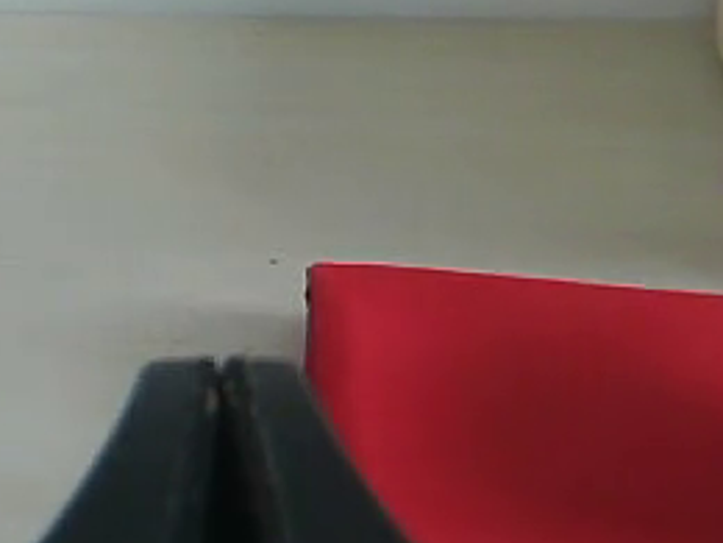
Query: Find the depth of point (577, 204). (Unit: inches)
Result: The depth is 21.8in.
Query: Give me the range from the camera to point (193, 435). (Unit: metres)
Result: Around 0.101m.
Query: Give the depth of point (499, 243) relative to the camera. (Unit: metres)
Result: Its depth is about 0.524m.
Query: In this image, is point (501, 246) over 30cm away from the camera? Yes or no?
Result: yes
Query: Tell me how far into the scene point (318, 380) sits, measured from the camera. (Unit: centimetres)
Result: Around 42.0cm.
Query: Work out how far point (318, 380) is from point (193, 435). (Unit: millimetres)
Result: Around 320mm.
